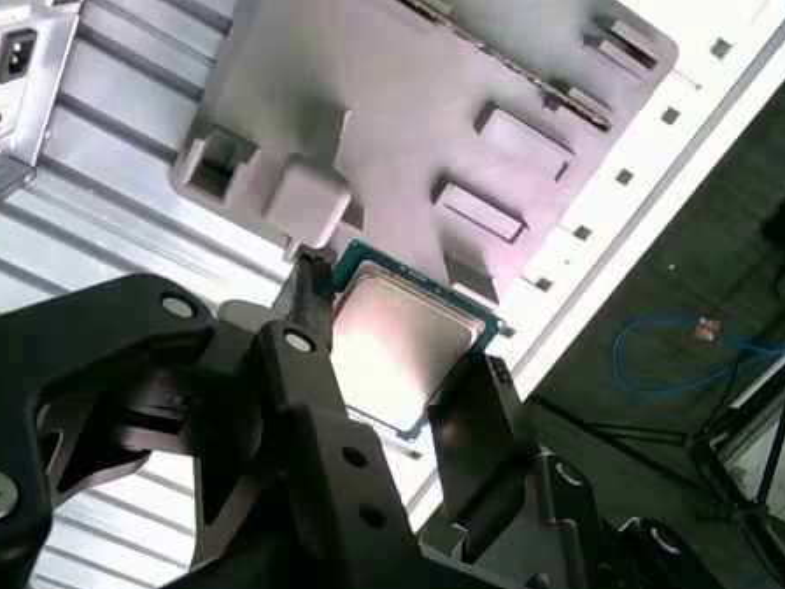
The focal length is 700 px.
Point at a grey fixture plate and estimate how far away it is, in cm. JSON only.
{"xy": [463, 163], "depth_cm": 40.1}
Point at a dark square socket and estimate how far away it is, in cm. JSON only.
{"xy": [16, 53], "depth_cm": 34.7}
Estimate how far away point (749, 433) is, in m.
1.38
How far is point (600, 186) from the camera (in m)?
0.41
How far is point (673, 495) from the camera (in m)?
1.61
